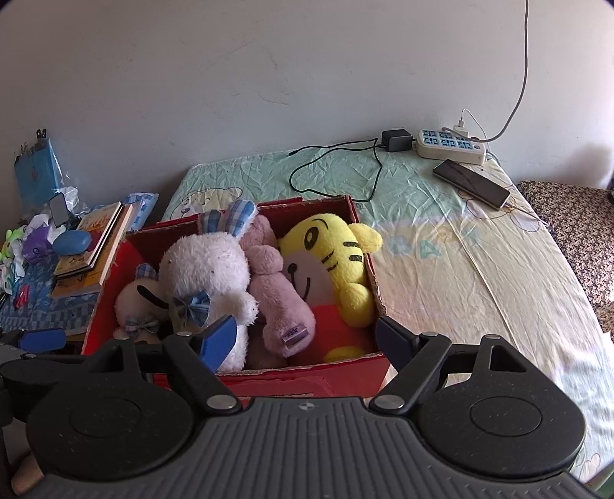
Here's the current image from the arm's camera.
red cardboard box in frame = yes
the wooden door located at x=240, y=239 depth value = not in the image
